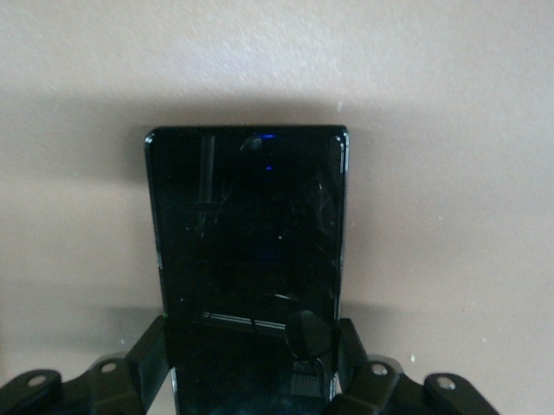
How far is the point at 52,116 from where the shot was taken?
0.121 metres

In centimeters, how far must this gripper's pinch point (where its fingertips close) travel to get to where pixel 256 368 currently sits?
3.0

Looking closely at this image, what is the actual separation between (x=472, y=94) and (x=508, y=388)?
0.142 metres

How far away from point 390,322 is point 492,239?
0.183ft

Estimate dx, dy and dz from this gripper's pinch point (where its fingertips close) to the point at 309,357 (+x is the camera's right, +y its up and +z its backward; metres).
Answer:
(0.023, 0.001, 0.032)

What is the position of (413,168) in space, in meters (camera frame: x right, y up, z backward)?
(0.052, 0.016, -0.129)

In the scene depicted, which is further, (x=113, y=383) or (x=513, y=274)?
(x=513, y=274)

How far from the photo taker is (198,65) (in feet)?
0.383

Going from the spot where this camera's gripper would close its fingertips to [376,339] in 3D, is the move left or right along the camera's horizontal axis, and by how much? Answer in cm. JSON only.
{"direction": "right", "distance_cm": 5.5}

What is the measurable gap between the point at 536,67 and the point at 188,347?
0.550 ft

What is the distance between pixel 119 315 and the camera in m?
0.146

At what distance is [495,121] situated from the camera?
12.4cm

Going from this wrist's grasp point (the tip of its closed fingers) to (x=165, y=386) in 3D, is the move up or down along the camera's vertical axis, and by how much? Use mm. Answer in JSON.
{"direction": "down", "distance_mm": 24}

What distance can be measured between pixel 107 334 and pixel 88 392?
5.1cm

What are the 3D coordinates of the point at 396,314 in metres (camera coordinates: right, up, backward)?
(0.052, -0.047, -0.148)

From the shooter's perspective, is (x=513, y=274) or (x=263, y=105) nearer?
(x=263, y=105)

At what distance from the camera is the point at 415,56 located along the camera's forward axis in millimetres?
117

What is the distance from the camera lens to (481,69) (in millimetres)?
119

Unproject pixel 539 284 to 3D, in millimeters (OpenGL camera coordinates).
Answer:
(114, -33, -145)

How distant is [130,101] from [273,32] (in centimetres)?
5.6

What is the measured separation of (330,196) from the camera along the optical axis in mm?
116

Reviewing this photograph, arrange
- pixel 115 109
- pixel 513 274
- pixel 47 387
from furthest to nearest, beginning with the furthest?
pixel 513 274 > pixel 115 109 > pixel 47 387

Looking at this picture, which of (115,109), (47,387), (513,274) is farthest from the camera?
(513,274)

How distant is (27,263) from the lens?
13.8 cm

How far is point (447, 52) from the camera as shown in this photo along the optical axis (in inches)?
4.59

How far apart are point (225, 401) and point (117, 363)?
50 millimetres
